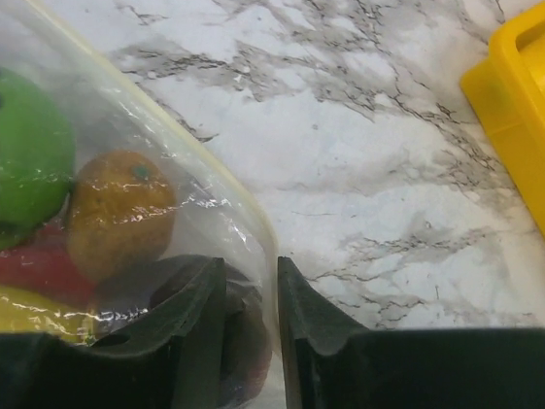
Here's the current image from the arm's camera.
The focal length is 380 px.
1. Depth-wise, point column 542, row 242 or point column 255, row 247: which comes first?
point column 255, row 247
2. How far into the scene is point column 183, row 3, counting from the camera? [meters] Roughly is fine.
0.27
3. Tell me how far into the scene point column 186, row 89 sits, measured from the camera. [meters] Roughly is fine.
0.27
4. How far does the camera sit from point column 92, row 51? [meters] Roughly is fine.
0.26
5. Say the depth of point column 445, row 133. [meters] Roughly is fine.
0.30
